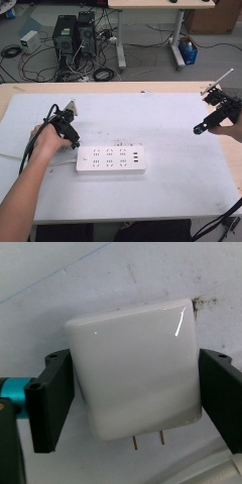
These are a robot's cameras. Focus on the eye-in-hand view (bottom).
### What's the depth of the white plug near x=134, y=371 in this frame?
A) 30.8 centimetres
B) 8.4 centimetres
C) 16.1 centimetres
B

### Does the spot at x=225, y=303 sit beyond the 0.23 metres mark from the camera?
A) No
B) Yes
A

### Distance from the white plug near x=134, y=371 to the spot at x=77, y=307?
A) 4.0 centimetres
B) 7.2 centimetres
A

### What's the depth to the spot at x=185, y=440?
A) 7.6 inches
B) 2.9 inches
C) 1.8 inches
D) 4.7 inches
D

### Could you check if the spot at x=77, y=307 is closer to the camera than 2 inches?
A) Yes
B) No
B

